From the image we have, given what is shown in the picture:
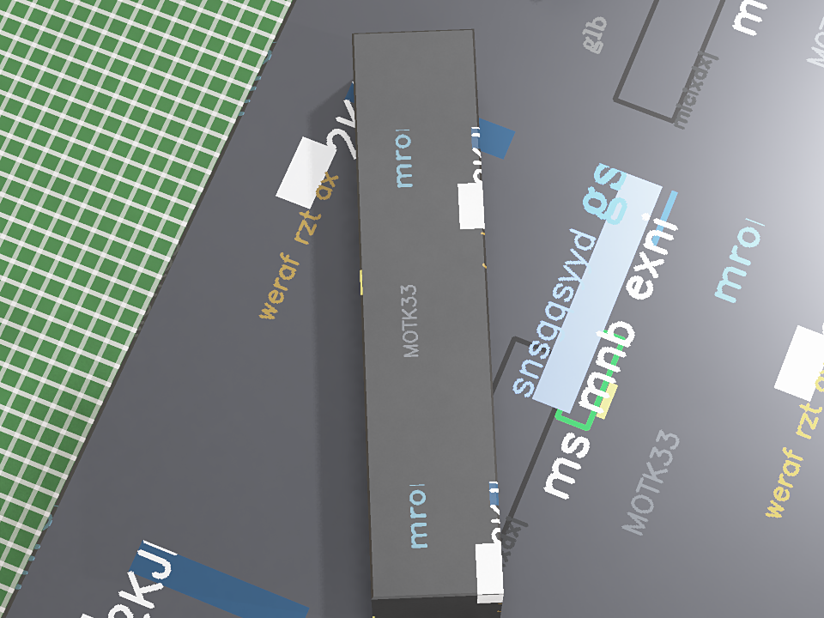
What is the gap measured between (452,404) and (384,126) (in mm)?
110

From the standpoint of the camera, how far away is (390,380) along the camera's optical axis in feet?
3.02

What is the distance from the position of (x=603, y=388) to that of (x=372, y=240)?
0.10 m

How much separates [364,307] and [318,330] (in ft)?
0.15

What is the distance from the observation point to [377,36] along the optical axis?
38.03 inches

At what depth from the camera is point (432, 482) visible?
909mm

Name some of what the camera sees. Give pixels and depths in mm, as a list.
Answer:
- box (426,328): 928 mm

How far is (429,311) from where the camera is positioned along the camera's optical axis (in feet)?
3.05

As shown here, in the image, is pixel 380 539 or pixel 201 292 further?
pixel 201 292

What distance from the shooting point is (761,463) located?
953 mm

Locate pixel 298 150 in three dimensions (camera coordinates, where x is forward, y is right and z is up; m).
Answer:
(0.995, -0.044, 0.061)

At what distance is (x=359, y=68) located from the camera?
0.96m

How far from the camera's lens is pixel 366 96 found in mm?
958

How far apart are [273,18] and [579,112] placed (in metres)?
0.89

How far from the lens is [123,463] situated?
95.4cm

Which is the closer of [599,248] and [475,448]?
[475,448]

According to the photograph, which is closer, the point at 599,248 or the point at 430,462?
the point at 430,462

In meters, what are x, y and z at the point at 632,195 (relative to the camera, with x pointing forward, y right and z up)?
(0.989, 0.084, 0.044)
